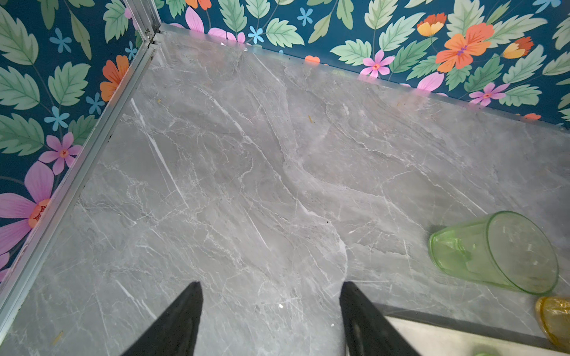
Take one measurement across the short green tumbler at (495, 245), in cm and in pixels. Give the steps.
Actual span ≈ 8.1 cm
Edge pixels: (488, 284), (503, 211)
Span in pixels = √((503 − 488)² + (284 − 211)²) = 75 px
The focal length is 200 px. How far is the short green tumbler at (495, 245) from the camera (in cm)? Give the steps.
Depth = focal length × actual span ÷ span in pixels = 200 × 8.1 ÷ 75 = 21.6 cm
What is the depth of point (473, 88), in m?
0.418
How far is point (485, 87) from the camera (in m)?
0.414
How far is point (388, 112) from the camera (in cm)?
38.9
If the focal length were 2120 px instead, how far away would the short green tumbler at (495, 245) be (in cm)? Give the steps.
Depth = focal length × actual span ÷ span in pixels = 2120 × 8.1 ÷ 75 = 229.0 cm
